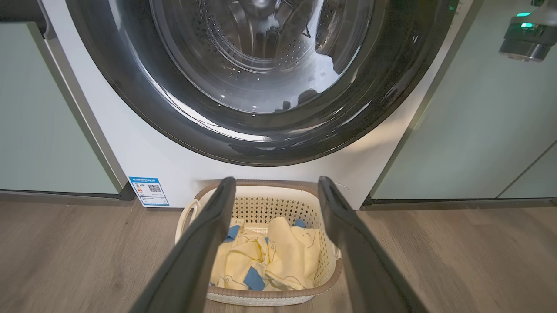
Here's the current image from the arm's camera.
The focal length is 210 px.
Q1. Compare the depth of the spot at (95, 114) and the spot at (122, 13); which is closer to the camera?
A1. the spot at (122, 13)

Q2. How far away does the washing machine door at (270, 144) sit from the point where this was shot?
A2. 38.5 centimetres

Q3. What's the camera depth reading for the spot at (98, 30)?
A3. 25.5 centimetres

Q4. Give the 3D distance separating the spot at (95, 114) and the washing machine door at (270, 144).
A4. 31.8 centimetres

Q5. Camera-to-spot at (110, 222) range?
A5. 56.5 centimetres

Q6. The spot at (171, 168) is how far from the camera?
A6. 46.8 centimetres

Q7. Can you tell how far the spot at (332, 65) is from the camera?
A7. 33.6 centimetres

